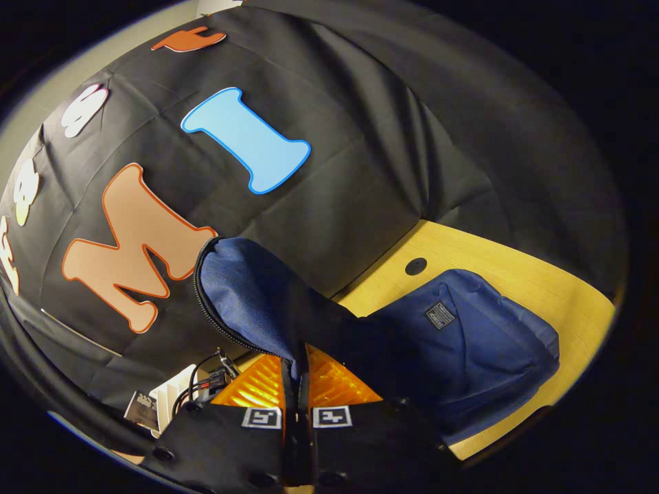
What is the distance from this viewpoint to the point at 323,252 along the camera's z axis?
1.602 feet

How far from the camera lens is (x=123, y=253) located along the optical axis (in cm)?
30.6

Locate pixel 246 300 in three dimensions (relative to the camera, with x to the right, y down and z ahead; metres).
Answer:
(-0.045, 0.033, 0.109)

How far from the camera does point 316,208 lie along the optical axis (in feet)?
1.500

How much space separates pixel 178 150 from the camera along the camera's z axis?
331 mm

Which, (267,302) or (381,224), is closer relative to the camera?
(267,302)

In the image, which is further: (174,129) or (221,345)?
(221,345)

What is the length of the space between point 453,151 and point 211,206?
64.0 cm

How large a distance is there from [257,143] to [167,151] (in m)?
0.197

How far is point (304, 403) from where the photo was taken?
0.069 m

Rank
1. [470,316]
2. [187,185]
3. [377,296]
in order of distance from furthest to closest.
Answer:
1. [377,296]
2. [187,185]
3. [470,316]

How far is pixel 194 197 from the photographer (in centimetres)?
36.4

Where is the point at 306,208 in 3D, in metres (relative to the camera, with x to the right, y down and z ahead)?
(-0.047, -0.092, 0.449)

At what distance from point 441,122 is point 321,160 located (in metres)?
0.380

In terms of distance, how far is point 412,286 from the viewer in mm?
454

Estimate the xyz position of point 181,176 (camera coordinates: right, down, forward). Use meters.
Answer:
(-0.289, -0.165, 0.345)

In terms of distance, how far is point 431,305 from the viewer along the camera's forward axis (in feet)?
1.015

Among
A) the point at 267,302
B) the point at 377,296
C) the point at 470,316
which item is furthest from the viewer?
the point at 377,296

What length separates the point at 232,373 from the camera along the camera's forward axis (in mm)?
227

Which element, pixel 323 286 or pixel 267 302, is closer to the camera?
pixel 267 302

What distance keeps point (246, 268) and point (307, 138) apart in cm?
40.7

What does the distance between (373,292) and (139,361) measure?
707 millimetres

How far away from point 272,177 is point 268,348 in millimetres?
391
